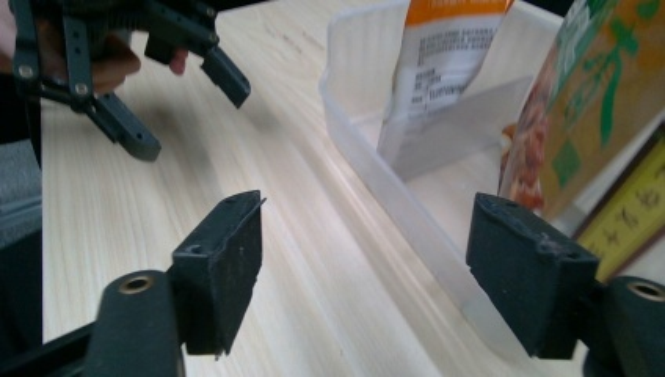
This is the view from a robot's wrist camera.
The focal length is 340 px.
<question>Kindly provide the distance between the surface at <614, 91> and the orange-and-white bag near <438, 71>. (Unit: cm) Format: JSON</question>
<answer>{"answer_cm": 10.6}</answer>
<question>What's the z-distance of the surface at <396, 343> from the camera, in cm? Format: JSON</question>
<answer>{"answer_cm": 18.2}</answer>
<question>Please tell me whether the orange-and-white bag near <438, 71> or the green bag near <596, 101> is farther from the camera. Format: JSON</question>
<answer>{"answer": "orange-and-white bag"}</answer>
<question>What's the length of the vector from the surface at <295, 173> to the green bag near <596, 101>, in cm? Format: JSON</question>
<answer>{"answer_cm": 19.2}</answer>
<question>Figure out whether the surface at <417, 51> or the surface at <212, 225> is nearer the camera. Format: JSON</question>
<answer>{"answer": "surface at <212, 225>"}</answer>
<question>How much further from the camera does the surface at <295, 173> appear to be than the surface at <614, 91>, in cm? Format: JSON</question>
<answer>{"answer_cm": 15.9}</answer>
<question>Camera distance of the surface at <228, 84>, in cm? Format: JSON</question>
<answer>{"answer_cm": 25.0}</answer>
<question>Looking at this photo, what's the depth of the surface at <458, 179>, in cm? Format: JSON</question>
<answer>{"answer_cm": 25.8}</answer>
